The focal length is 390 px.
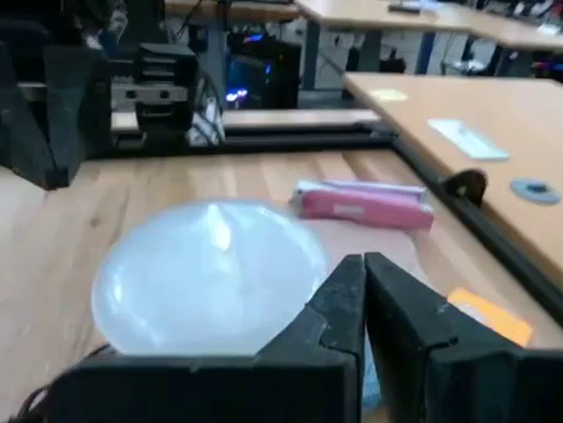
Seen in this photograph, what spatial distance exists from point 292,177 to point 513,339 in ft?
1.112

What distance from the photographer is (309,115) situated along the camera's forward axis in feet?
2.399

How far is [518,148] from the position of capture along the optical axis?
2.311 ft

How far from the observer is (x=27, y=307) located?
35.0 centimetres

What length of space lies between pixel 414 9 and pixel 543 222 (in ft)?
6.975

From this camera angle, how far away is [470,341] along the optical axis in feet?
0.190

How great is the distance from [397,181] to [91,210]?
1.301 feet

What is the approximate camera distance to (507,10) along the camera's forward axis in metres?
2.988

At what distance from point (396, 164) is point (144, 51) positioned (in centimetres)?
44.8

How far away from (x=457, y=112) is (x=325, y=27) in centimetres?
108.7

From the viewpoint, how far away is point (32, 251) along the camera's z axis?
0.407 meters

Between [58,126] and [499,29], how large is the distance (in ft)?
8.653

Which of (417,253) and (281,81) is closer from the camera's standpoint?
(417,253)

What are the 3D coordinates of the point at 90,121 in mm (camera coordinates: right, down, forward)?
(-98, -46, 214)

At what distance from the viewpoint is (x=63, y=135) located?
0.590 ft

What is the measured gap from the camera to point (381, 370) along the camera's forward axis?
0.082 m

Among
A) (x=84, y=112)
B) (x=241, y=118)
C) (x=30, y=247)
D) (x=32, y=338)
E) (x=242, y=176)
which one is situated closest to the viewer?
(x=84, y=112)

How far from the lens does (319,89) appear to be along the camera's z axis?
9.958ft

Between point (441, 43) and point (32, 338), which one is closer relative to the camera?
point (32, 338)

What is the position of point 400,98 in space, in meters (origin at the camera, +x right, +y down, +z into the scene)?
(0.280, -0.265, 0.900)

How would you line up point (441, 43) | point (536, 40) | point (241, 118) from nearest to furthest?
point (241, 118) → point (536, 40) → point (441, 43)

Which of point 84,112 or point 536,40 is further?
point 536,40

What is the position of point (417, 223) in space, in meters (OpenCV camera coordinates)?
(0.154, 0.014, 0.434)
